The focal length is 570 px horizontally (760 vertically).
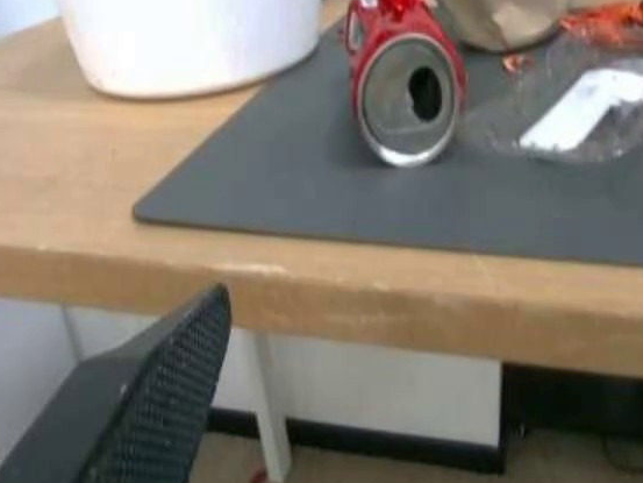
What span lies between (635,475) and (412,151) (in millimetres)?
1020

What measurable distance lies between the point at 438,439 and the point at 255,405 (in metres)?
0.376

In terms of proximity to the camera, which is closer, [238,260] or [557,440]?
[238,260]

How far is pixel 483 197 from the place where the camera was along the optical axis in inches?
10.42

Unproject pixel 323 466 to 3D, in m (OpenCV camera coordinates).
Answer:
(0.009, 0.353, 1.208)

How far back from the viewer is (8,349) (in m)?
1.193

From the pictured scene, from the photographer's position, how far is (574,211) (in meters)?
0.244

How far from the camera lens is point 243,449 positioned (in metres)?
1.282

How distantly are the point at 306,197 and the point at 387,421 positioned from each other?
0.951 m

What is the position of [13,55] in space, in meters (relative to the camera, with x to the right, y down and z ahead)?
(-0.289, -0.133, 0.587)

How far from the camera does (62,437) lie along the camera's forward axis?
84 millimetres

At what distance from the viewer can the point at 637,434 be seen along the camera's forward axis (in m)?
1.052

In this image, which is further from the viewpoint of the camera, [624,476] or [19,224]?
[624,476]

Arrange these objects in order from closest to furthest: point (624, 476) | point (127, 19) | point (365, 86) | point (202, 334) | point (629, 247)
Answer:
point (202, 334), point (629, 247), point (365, 86), point (127, 19), point (624, 476)

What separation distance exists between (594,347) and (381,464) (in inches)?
40.57

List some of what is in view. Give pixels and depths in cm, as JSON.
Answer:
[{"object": "crushed red can", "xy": [402, 70], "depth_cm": 28.4}]

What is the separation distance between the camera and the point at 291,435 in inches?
49.77

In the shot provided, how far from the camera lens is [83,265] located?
0.281m
